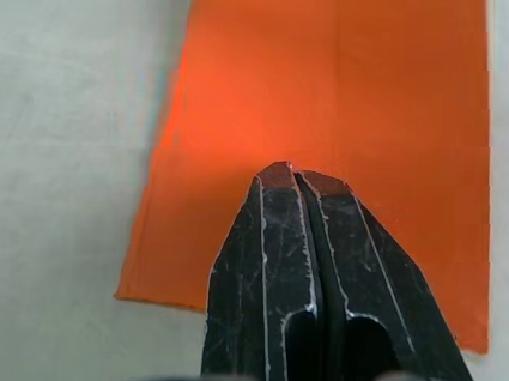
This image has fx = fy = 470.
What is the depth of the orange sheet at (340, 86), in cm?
12.7
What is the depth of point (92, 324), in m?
0.10
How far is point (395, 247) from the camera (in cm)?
6.9
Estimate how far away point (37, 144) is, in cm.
11.3
